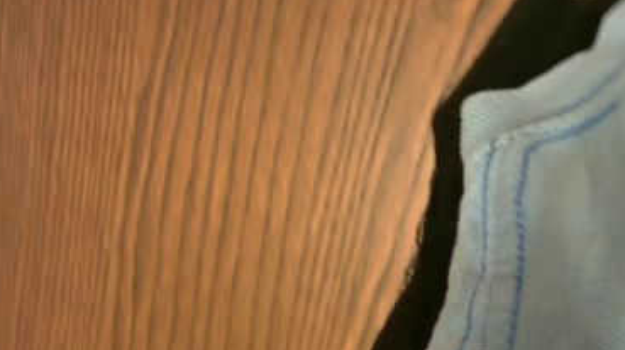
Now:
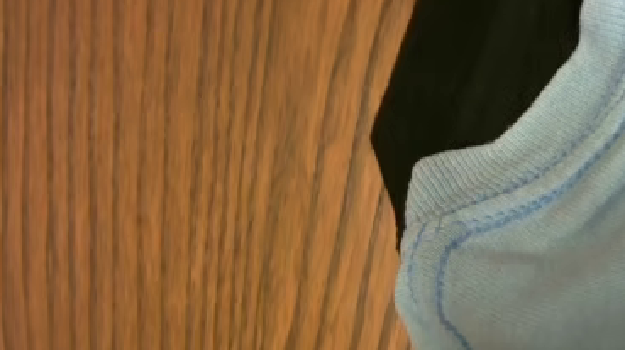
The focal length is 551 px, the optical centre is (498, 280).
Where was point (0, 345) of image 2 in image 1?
[132, 264]
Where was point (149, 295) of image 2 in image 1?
[274, 235]
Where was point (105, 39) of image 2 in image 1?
[263, 48]
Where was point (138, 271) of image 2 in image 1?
[266, 217]
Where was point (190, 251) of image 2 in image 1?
[312, 207]
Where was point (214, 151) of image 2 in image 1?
[342, 139]
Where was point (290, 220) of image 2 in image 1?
[395, 193]
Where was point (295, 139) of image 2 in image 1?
[406, 139]
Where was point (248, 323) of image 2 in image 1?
[352, 262]
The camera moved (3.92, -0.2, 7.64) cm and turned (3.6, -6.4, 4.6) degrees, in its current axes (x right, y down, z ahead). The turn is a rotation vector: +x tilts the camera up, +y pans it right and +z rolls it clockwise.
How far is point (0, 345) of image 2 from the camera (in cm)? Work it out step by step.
Match in image 1: (132, 264)
Lens distortion: too large to triangulate
Depth by eye ≈ 19.9 cm
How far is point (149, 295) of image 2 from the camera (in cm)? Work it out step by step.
Match in image 1: (274, 235)
Lens distortion: small
With the camera's turn undone = (274, 235) rotated by (-3.6, 6.4, -4.6) degrees = (342, 286)
Disparity in x = 342 - 149 = 193 px
Pixels from centre = 342 - 498 = -156 px
Depth = (focal length · move right - pixels from centre · move ahead) / disparity = (551 · 3.92 - (-156) · 7.64) / 193 = (2159.92 - (-1191.84)) / 193 = 3351.76 / 193 = 17.4 cm
